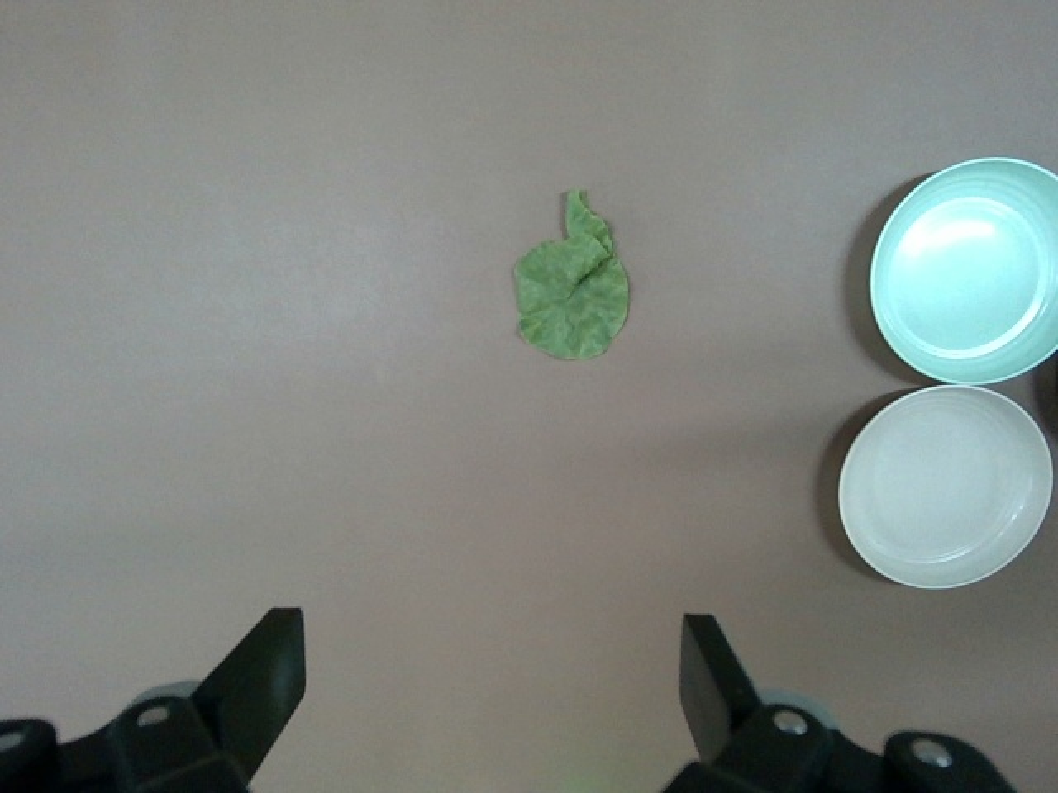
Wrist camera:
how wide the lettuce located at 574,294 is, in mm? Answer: Approx. 106 millimetres
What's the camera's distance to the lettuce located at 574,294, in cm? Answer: Approx. 58.8 centimetres
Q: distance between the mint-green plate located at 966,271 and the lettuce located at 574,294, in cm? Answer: Approx. 35.8 centimetres
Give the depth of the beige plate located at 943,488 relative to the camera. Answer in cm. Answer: Approx. 61.3 centimetres
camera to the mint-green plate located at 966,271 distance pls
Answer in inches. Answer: Approx. 22.8 inches
